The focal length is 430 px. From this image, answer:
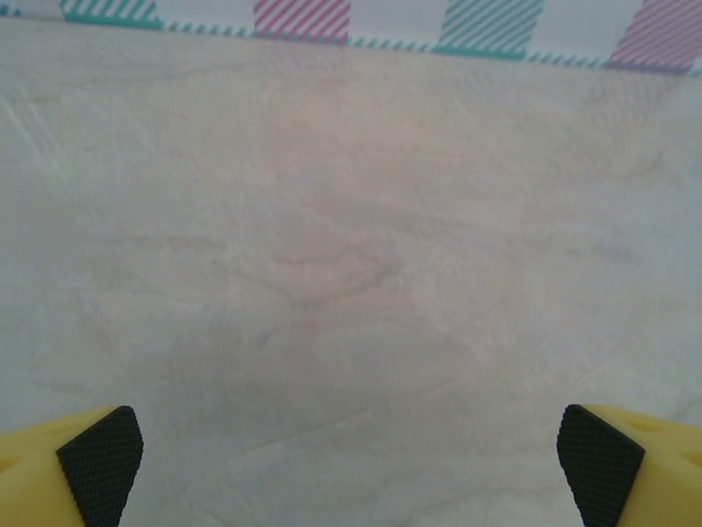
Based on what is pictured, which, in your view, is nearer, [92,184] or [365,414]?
[365,414]

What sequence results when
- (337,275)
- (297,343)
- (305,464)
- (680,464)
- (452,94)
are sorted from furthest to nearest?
(452,94), (337,275), (297,343), (305,464), (680,464)

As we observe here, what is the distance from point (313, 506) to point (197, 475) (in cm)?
4.7

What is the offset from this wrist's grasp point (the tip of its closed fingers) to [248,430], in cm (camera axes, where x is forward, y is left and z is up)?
(8.7, 4.1, -3.4)

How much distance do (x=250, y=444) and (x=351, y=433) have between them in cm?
4.2

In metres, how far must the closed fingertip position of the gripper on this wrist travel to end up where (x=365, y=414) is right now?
0.101

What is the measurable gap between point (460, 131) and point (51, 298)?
0.911 ft

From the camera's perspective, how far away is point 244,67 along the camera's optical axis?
34.1 cm

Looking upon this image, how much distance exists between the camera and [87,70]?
1.040ft

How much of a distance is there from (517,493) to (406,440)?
0.160 ft

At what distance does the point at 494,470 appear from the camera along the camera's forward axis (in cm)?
17.9

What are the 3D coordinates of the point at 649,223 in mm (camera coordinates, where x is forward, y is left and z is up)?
(277, -199, 27)

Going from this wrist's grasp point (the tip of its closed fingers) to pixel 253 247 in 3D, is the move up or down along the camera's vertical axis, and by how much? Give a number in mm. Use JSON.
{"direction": "up", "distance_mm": 45}

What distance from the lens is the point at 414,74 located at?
1.172 ft

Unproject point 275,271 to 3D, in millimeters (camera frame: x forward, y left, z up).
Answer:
(229, 36, -4)

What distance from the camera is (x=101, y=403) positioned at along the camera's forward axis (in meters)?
0.181

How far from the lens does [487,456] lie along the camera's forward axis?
0.182 metres

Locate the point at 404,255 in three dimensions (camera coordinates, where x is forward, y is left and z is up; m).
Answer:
(0.243, -0.033, 0.005)

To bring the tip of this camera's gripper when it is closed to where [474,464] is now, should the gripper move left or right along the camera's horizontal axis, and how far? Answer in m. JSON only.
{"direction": "right", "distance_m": 0.054}

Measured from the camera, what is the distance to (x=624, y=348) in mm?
220

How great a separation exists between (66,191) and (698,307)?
366 mm

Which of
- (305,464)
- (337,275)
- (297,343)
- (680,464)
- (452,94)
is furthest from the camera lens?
(452,94)

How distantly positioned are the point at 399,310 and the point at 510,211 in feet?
0.354

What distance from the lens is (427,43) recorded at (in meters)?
0.393

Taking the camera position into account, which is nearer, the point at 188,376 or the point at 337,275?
the point at 188,376

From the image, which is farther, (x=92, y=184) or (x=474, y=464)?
(x=92, y=184)

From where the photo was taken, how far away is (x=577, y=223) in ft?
0.890
